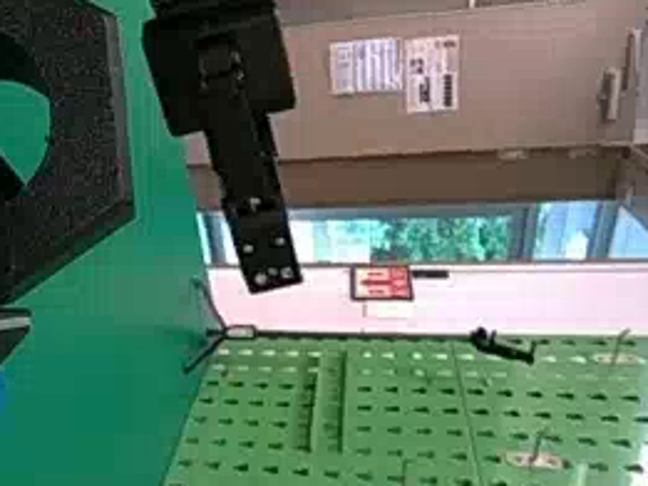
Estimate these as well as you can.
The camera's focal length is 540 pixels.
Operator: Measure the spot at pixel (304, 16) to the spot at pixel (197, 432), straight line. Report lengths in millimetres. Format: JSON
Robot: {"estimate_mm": 1936}
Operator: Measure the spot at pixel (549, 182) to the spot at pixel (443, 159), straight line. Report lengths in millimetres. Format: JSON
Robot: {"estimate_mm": 453}
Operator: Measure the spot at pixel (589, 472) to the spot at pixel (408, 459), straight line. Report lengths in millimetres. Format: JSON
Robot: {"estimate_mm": 264}
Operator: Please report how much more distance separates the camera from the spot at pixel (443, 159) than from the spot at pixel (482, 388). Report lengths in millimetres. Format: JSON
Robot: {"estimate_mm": 1462}
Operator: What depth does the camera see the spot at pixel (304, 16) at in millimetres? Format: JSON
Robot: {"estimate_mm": 2344}
